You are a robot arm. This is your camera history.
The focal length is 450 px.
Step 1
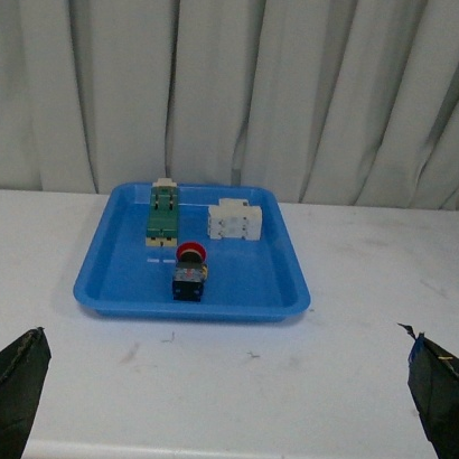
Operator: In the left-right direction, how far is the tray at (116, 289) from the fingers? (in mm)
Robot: left: 87
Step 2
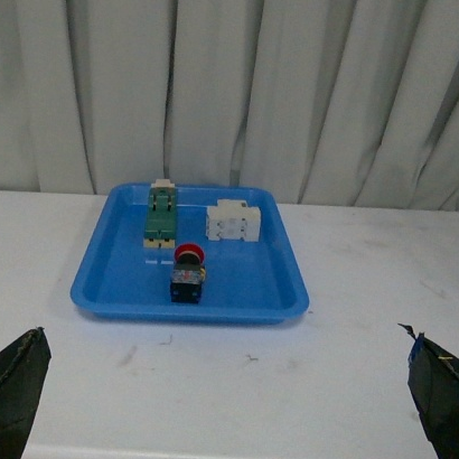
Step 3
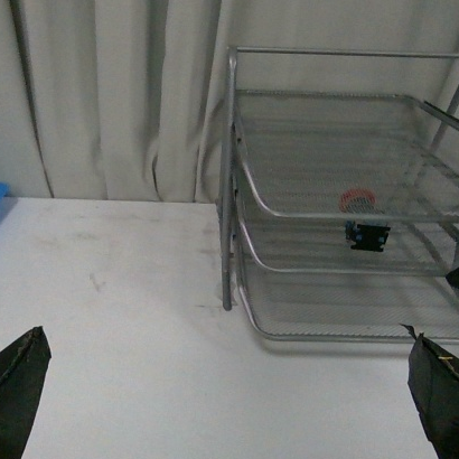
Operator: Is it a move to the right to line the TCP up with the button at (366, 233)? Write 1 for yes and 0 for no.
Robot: 1
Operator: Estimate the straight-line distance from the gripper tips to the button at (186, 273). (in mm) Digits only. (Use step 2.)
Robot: 410
